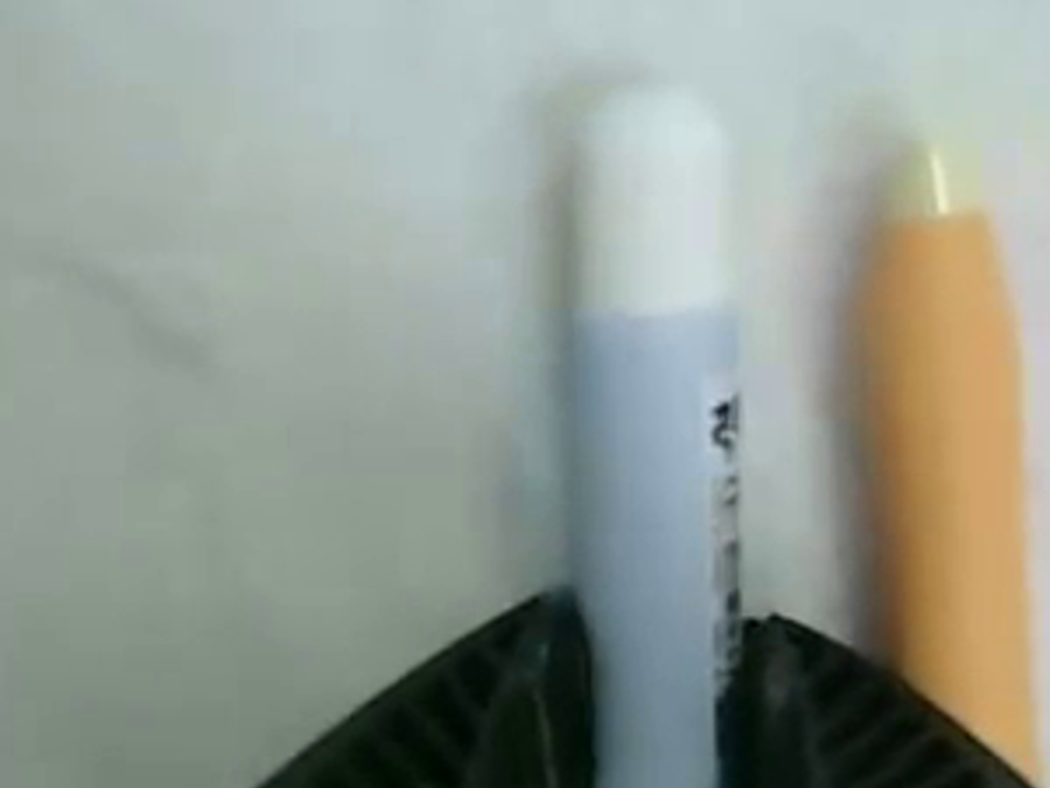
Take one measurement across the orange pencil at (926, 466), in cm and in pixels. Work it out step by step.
True size ≈ 1.2 cm
Opposite edges: (873, 470), (1023, 461)
Apparent size = sqrt((1023 - 873)^2 + (470 - 461)^2) = 150 px
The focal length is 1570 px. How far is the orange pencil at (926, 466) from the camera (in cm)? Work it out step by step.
Depth = focal length * true size / apparent size = 1570 * 1.2 / 150 = 12.6 cm
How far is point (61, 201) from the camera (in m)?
0.132
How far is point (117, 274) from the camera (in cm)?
13.4
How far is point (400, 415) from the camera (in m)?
0.135
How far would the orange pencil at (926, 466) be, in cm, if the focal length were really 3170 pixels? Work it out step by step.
Depth = focal length * true size / apparent size = 3170 * 1.2 / 150 = 25.4 cm
